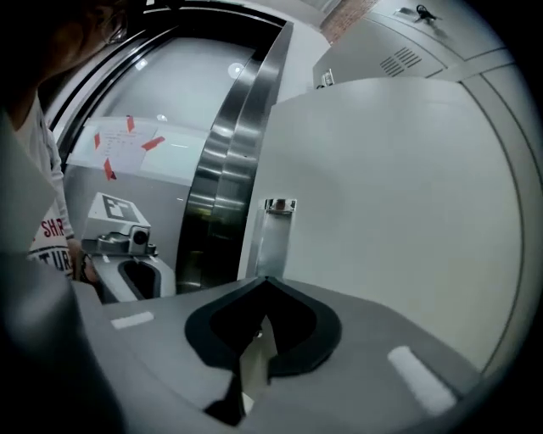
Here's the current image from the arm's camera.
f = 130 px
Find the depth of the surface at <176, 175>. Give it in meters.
0.363m.

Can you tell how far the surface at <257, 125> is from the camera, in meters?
0.243m.

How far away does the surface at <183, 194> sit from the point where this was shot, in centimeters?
About 37.2cm.

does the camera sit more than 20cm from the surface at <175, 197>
Yes

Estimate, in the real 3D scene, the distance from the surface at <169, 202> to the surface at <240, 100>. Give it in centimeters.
About 52.0cm, straight-line.

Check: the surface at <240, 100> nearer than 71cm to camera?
Yes

